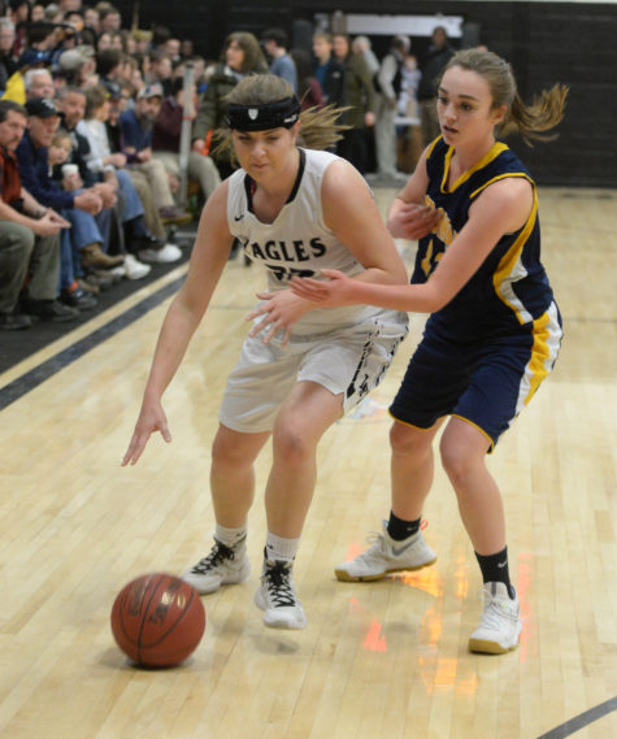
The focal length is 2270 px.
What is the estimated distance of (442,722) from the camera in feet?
18.9

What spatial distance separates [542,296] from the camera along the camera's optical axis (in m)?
6.64

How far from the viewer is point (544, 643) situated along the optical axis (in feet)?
21.8

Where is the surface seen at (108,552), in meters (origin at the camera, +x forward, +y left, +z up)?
(7.81, 0.69, -0.63)

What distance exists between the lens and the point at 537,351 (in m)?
6.59

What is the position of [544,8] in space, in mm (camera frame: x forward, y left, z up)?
(31125, -3246, 4958)

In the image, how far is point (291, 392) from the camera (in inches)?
257

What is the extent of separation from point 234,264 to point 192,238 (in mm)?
2083

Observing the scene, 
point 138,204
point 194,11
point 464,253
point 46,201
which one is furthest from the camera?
point 194,11

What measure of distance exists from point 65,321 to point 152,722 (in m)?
9.06

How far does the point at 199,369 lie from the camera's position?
12665mm

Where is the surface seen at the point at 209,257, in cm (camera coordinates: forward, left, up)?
(671, 29, 33)

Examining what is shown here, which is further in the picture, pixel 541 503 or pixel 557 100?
pixel 541 503

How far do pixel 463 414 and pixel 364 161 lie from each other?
20819 mm

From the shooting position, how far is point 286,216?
6.45 meters

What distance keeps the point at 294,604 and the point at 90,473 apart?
2724mm

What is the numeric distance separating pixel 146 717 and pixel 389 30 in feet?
91.2

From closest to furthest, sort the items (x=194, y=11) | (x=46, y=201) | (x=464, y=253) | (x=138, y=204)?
(x=464, y=253)
(x=46, y=201)
(x=138, y=204)
(x=194, y=11)

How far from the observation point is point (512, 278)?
6518mm

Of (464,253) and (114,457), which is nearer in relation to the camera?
(464,253)

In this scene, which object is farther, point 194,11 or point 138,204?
point 194,11

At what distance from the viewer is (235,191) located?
21.7 feet

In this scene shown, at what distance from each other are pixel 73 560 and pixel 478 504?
1798mm
